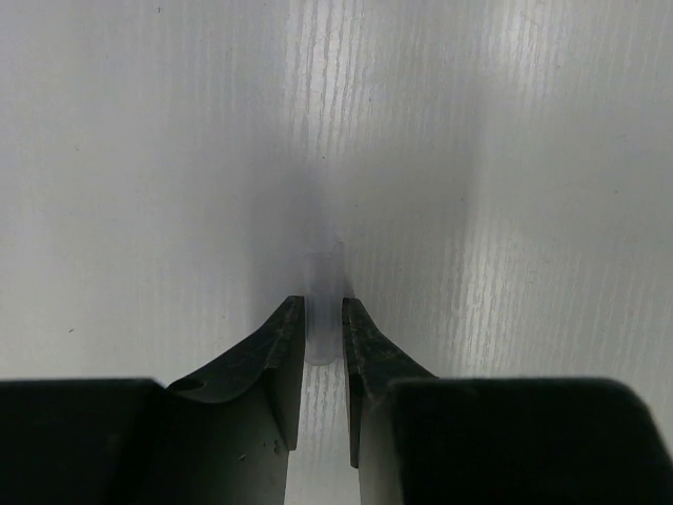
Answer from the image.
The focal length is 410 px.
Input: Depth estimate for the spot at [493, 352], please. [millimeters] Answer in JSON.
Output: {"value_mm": 149}
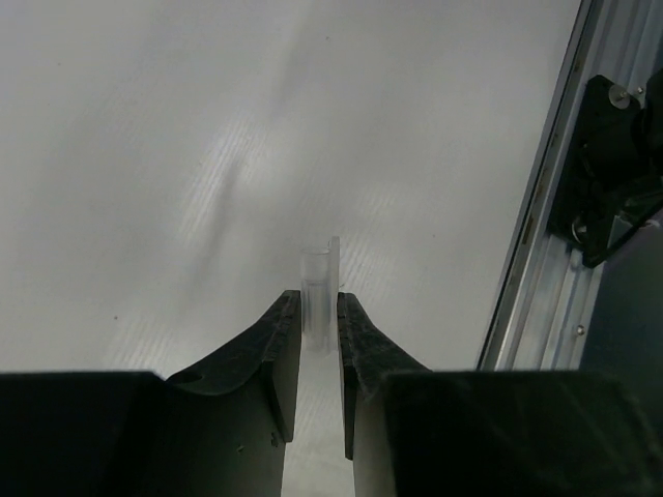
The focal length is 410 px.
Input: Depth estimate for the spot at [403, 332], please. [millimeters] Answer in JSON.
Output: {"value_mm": 346}
